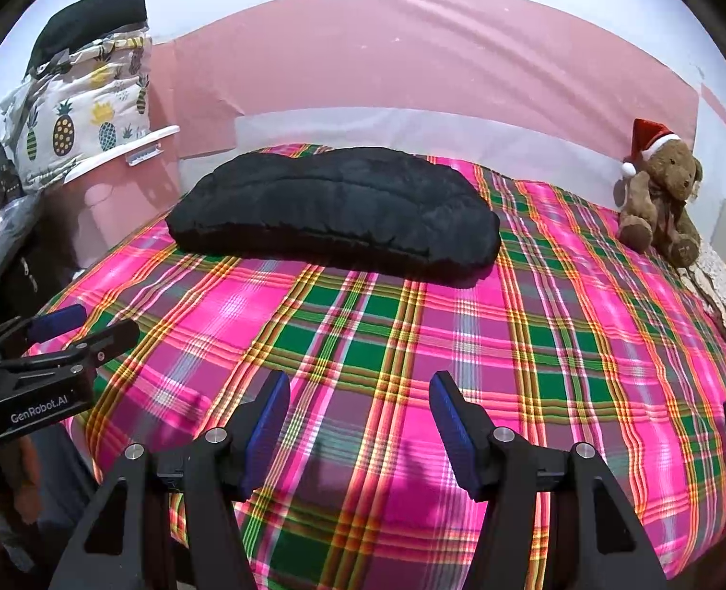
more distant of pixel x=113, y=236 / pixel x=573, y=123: pixel x=573, y=123
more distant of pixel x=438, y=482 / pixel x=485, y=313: pixel x=485, y=313
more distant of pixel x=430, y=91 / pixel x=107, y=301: pixel x=430, y=91
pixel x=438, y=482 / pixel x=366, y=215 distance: 297 millimetres
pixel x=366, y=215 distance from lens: 355 millimetres
